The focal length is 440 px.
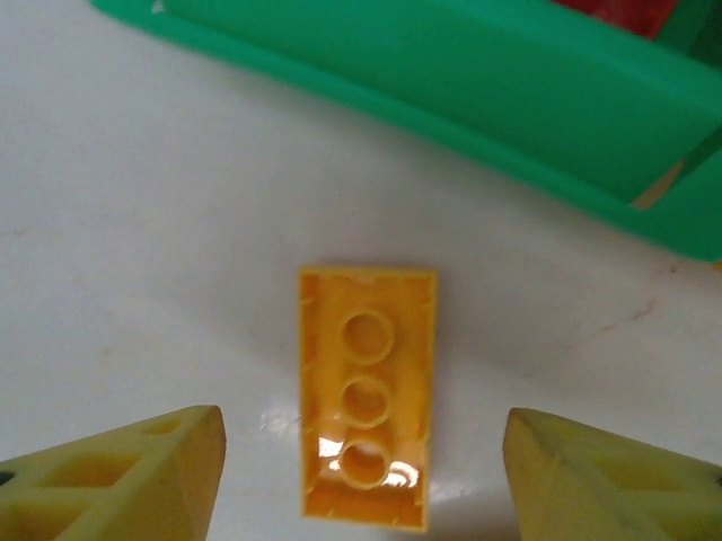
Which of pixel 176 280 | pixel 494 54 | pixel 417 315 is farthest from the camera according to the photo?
pixel 176 280

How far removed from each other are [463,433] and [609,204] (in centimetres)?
7.0

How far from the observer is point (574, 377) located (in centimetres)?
10.8

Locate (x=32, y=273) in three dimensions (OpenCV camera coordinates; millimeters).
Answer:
(-96, 1, 128)

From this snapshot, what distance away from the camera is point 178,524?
73mm

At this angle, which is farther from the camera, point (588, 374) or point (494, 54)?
point (588, 374)

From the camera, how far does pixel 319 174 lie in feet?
0.363

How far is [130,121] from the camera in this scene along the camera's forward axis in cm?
11.6

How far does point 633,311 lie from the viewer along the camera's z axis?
104 millimetres

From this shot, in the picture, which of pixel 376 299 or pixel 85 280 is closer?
pixel 376 299

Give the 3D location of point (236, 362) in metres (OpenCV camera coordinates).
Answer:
(-0.034, 0.025, 0.122)

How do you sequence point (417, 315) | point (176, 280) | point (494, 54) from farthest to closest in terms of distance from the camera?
point (176, 280) → point (417, 315) → point (494, 54)

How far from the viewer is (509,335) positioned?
0.358 feet

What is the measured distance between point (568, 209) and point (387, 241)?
1.69 inches

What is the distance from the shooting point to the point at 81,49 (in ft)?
0.379

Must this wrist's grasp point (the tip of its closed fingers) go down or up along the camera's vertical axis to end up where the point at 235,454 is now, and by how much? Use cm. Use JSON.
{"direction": "down", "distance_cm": 1.9}

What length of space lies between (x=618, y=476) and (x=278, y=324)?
0.082 meters

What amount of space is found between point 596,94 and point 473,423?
0.274 ft

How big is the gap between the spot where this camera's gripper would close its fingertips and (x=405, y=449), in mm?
19

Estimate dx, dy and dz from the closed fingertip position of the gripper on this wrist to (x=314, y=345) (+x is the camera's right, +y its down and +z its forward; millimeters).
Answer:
(-12, -16, 13)

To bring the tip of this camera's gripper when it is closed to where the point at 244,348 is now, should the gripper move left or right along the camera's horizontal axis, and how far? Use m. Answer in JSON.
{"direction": "left", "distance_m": 0.033}

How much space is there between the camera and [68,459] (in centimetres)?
6.9

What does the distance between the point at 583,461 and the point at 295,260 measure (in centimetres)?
7.7

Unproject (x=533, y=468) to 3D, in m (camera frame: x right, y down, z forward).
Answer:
(0.032, 0.036, 0.080)

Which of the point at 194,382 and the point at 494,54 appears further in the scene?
the point at 194,382

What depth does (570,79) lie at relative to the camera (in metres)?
0.060

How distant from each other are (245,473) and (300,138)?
9.5cm
